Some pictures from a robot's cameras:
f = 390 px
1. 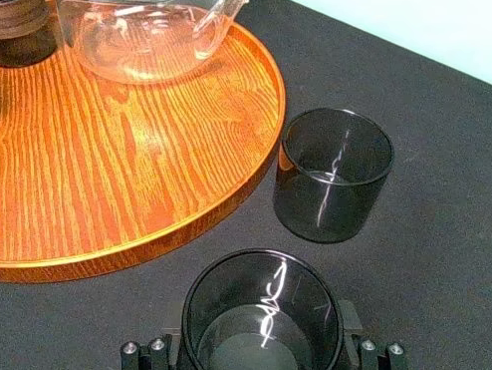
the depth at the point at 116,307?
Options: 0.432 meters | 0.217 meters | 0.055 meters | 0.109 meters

0.217 meters

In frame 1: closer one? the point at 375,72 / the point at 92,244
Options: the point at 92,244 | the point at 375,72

the point at 92,244

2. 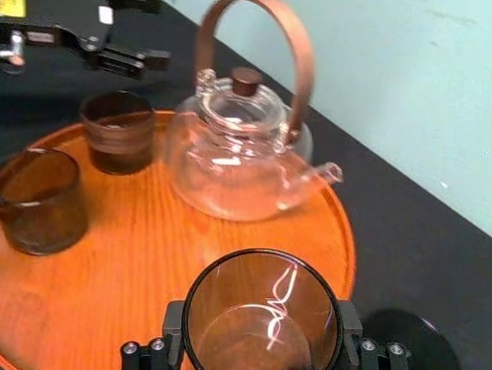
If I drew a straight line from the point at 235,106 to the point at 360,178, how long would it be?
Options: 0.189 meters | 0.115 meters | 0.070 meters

0.189 meters

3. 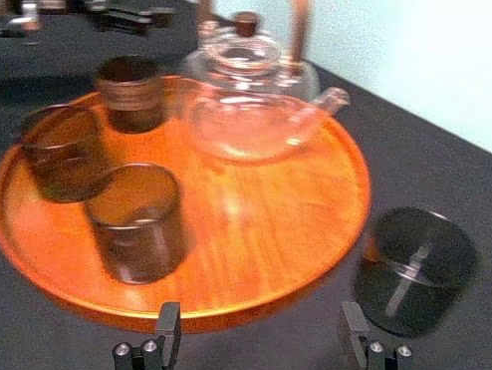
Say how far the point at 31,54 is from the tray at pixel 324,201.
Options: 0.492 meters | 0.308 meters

0.492 meters

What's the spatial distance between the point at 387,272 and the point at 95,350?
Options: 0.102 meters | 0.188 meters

0.188 meters

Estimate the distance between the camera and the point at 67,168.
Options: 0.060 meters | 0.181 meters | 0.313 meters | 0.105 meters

0.313 meters

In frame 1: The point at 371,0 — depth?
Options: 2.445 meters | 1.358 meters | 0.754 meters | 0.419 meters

0.419 meters

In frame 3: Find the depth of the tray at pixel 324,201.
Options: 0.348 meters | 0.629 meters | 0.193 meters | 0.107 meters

0.348 meters

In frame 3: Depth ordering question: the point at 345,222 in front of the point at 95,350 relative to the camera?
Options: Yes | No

No

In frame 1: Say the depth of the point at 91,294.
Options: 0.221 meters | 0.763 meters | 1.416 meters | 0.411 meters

0.221 meters

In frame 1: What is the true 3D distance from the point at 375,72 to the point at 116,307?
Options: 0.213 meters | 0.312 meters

0.312 meters

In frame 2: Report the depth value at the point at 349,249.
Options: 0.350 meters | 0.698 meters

0.350 meters

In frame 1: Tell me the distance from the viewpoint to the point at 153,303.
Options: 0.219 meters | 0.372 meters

0.219 meters

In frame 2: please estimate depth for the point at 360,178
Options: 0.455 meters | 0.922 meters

0.455 meters

